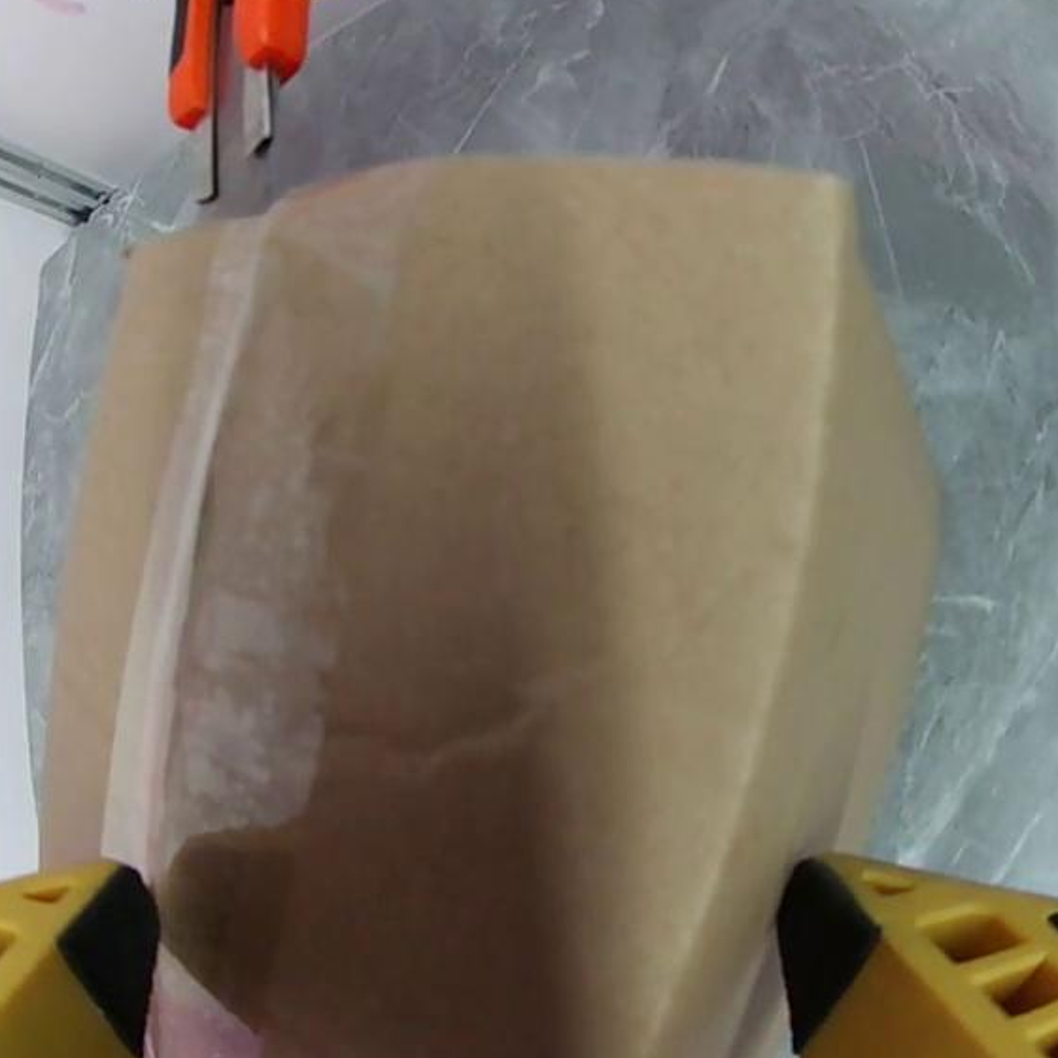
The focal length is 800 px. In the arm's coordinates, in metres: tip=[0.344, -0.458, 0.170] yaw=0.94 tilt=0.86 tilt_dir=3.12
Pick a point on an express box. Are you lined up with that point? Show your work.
Express box: pixel (492, 550)
Spot straight below the gripper: (494, 904)
Offset right in the picture ≈ 0.010 m
Offset up in the picture ≈ 0.042 m
Picture right, in the arm's axes = (cos(yaw), sin(yaw)) = (cos(0.94), sin(0.94)) = (0.590, 0.808)
Picture up, in the arm's axes = (-sin(yaw), cos(yaw)) = (-0.808, 0.590)
Move = offset right × picture right + offset up × picture up = 0.010 × (0.590, 0.808) + 0.042 × (-0.808, 0.590) = (-0.028, 0.033) m
New position = tip + move = (0.344, -0.458) + (-0.028, 0.033) = (0.316, -0.425) m
Length of the move = √((-0.028)² + 0.033²) = 0.043 m
Lined up (within 0.02 m)? 0.043 ≥ 0.02, so no
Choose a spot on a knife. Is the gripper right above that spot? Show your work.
Knife: pixel (271, 25)
Spot straight below the gripper: (494, 904)
Offset right in the picture ≈ -0.028 m
Offset up in the picture ≈ 0.132 m
Picture right, in the arm's axes = (cos(yaw), sin(yaw)) = (cos(0.94), sin(0.94)) = (0.590, 0.808)
Picture up, in the arm's axes = (-sin(yaw), cos(yaw)) = (-0.808, 0.590)
Move = offset right × picture right + offset up × picture up = -0.028 × (0.590, 0.808) + 0.132 × (-0.808, 0.590) = (-0.123, 0.055) m
New position = tip + move = (0.344, -0.458) + (-0.123, 0.055) = (0.221, -0.403) m
Length of the move = √((-0.123)² + 0.055²) = 0.135 m
Lined up (within 0.02 m)? 0.135 ≥ 0.02, so no
